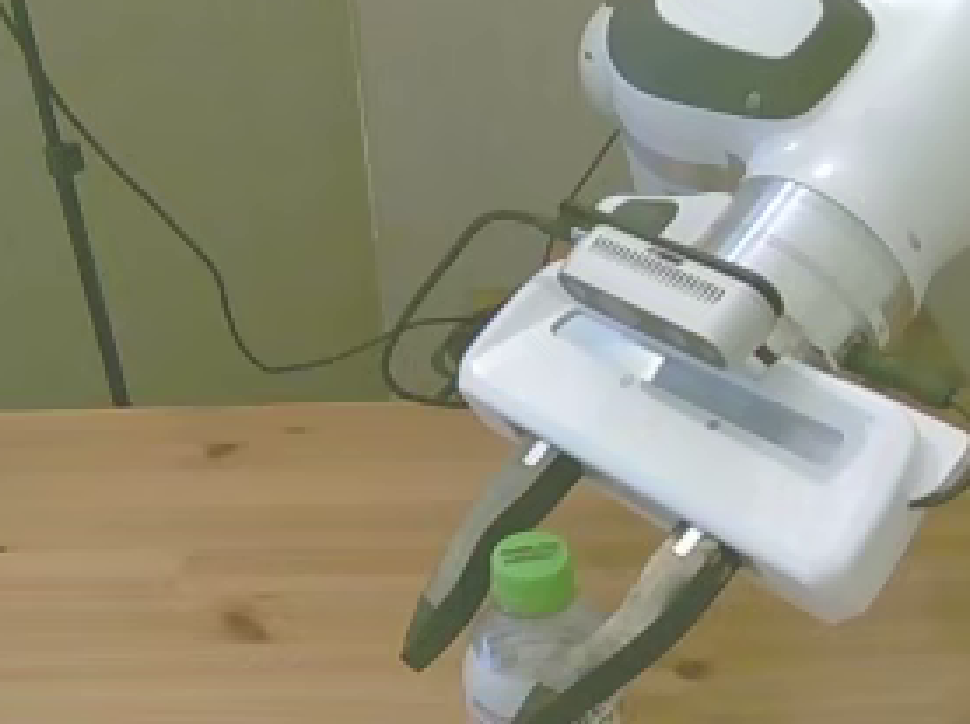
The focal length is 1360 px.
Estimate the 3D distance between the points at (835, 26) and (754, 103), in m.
0.042
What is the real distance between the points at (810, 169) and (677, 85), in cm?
6.5
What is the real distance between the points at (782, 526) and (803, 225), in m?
0.116
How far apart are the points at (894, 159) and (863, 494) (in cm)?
13.7
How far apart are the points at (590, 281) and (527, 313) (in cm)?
3.0
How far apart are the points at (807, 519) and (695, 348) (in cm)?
9.3
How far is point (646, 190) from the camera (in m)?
0.605
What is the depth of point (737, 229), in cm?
50.8
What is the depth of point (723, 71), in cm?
52.2
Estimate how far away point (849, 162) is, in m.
0.509
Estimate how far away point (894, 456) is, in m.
0.461
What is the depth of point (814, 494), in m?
0.465
